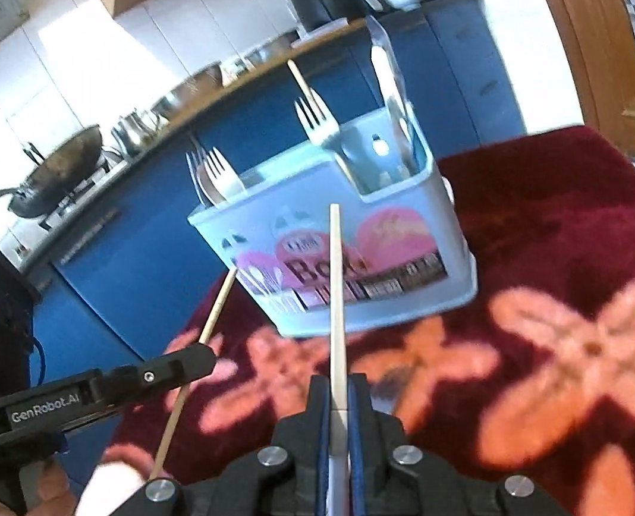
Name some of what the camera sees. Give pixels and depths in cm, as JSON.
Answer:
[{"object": "wok", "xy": [60, 172], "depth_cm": 68.4}, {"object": "white chopstick", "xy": [337, 285], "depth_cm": 15.7}, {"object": "caddy", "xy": [373, 248], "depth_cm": 24.8}]

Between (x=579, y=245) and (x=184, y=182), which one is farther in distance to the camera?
(x=184, y=182)

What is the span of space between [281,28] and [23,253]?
48.03 inches

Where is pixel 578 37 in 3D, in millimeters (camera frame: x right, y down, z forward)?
(932, -852, 901)

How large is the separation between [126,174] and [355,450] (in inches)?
27.82

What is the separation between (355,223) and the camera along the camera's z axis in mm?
239

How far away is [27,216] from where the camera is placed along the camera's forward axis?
70.3 cm

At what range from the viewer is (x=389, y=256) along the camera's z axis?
249mm

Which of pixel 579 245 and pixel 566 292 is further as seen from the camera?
pixel 579 245

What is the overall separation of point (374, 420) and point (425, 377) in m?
0.140

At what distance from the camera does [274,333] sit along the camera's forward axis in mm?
355

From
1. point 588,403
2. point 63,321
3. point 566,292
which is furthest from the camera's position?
point 63,321

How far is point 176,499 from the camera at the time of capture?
0.061 meters

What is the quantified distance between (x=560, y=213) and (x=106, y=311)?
2.523 feet

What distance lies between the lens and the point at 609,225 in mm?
230

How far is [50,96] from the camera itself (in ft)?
2.870

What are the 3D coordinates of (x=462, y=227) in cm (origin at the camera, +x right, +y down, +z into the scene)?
(14.0, -3.2, 33.5)

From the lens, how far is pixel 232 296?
0.469 m
